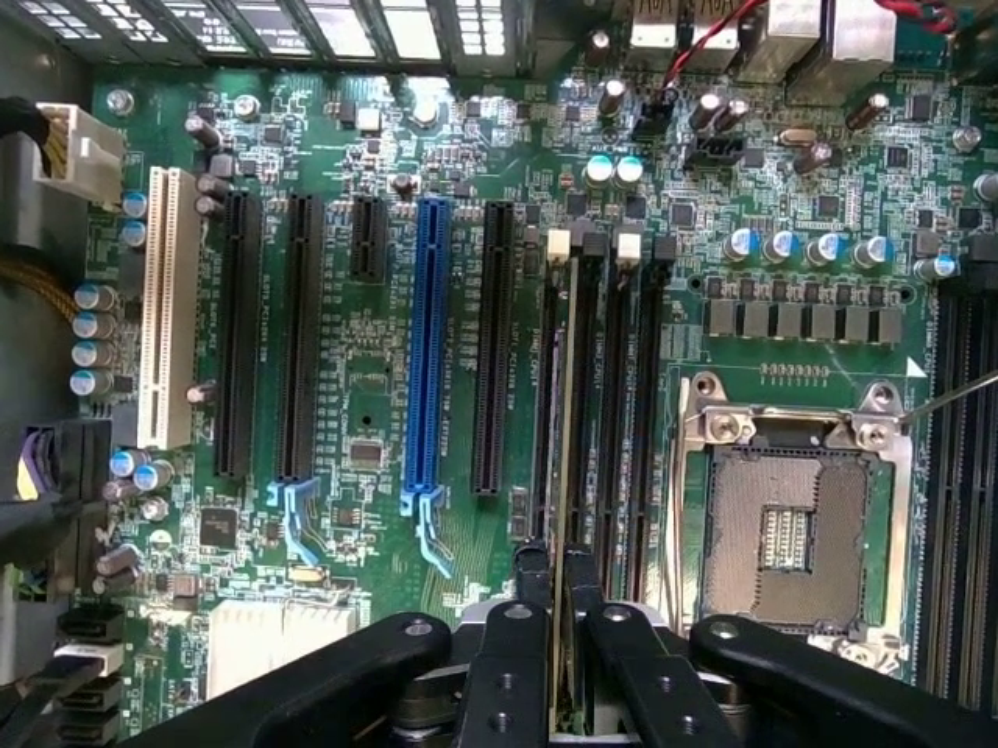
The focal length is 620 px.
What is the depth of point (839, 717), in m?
0.08
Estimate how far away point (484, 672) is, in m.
0.09
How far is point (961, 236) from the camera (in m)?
0.19
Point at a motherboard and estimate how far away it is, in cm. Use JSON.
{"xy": [431, 323], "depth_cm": 19.0}
